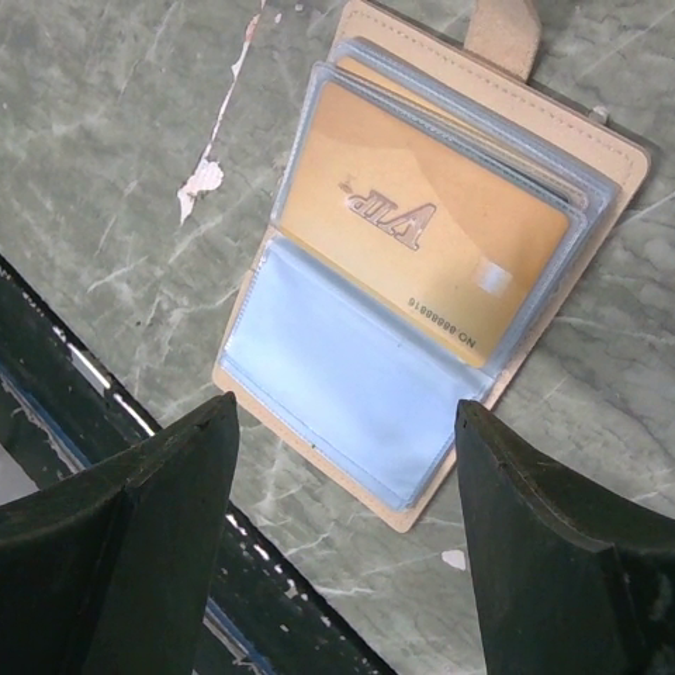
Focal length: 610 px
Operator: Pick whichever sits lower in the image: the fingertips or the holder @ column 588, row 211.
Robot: In the image, the fingertips appear lower than the holder @ column 588, row 211.
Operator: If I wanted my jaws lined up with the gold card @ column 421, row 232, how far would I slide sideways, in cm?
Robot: Estimate: 2.2cm right.
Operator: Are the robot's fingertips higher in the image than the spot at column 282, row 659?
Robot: Yes.
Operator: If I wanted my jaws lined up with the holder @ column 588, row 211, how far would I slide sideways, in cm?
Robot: Estimate: 6.4cm right.
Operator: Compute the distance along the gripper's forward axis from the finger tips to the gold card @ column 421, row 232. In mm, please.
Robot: Still 60mm.
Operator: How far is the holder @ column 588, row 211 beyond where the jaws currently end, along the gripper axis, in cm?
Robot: 4.6cm.
